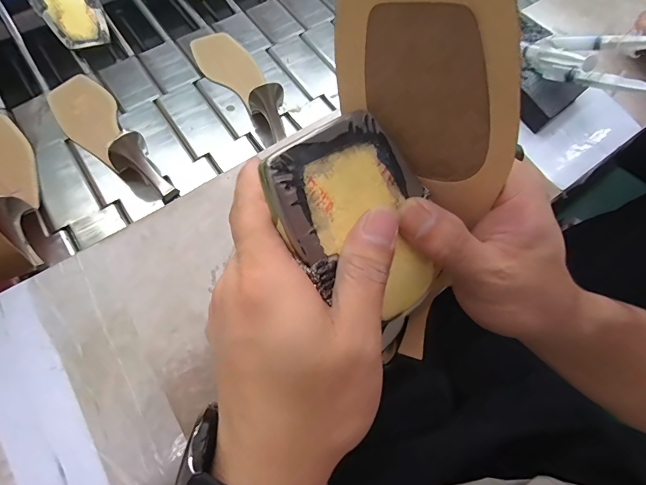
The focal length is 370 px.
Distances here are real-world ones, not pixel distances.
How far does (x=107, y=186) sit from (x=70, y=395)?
0.26m

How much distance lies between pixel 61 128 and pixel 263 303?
50.8cm

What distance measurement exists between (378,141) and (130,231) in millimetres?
316

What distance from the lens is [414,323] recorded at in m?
0.29

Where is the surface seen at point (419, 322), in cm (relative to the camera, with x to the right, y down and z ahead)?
(7.5, 6.3, 29.0)

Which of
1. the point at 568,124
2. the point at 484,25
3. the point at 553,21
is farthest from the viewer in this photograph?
the point at 553,21

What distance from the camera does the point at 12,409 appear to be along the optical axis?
0.32 m

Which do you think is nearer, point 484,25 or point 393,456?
point 484,25

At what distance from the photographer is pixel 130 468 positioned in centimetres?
30.9

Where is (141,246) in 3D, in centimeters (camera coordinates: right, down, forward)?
(-18.9, 0.4, 38.5)

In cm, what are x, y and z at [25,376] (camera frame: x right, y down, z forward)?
(-26.4, 11.9, 32.8)

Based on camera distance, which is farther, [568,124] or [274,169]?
[568,124]

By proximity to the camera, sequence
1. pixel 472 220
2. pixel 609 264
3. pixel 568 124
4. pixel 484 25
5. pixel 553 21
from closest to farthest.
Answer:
pixel 484 25
pixel 472 220
pixel 568 124
pixel 553 21
pixel 609 264

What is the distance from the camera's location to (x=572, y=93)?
18.06 inches

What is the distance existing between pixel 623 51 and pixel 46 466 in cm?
71.1

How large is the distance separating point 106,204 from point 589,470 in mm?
640

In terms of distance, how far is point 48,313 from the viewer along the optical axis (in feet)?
1.16

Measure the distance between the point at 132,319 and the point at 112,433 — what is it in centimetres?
9.7

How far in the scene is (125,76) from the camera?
550 millimetres

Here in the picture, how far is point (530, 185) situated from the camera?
7.55 inches

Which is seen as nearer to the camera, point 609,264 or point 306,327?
point 306,327

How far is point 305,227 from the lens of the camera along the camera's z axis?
0.16 m

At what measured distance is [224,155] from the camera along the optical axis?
19.79 inches
